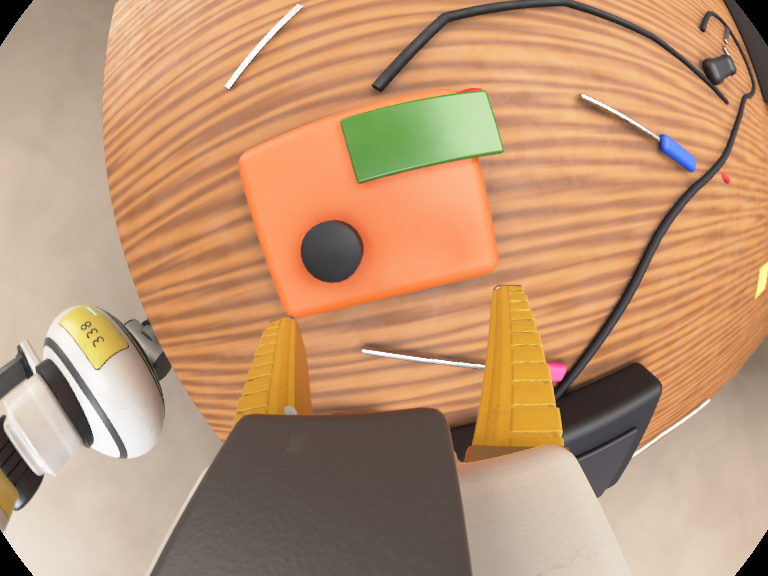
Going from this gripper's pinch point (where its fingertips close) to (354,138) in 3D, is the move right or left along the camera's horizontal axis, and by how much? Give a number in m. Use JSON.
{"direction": "left", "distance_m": 0.031}

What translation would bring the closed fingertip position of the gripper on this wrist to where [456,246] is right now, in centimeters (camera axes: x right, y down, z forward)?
(5.6, -5.7, 6.2)

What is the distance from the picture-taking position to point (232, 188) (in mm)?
273

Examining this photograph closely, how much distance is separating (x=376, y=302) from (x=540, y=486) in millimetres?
280

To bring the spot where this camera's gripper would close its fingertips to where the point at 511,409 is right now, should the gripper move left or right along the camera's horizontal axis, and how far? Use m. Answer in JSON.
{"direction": "right", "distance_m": 0.028}

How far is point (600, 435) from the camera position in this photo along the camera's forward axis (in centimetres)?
26.4

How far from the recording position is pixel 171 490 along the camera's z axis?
0.821 meters

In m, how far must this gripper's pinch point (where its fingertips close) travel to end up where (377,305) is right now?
0.143

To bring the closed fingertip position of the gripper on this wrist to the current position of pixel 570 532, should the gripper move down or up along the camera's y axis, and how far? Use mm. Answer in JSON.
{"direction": "down", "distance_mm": 16}

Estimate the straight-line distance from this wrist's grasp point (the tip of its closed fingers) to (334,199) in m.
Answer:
0.121

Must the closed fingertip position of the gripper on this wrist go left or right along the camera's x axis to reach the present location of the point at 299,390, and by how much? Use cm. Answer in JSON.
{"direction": "left", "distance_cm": 4.1}

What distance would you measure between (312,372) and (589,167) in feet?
1.453

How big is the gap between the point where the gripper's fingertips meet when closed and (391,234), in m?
0.091

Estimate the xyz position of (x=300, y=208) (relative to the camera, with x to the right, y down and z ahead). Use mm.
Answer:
(-73, -70, 226)

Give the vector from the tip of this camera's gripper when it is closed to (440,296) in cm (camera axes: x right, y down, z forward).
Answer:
(5.7, -1.1, 13.6)

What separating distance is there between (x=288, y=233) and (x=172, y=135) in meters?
0.252

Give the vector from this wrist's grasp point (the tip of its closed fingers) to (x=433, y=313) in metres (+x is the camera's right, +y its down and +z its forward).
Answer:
(0.050, 0.009, 0.143)

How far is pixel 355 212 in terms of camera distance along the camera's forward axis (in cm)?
22.5

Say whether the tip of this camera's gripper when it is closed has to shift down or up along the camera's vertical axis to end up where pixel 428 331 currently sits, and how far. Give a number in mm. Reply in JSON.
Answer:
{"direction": "down", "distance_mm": 31}

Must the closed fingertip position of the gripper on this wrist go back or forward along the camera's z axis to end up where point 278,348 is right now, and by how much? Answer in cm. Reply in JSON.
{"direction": "back", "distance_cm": 4.3}
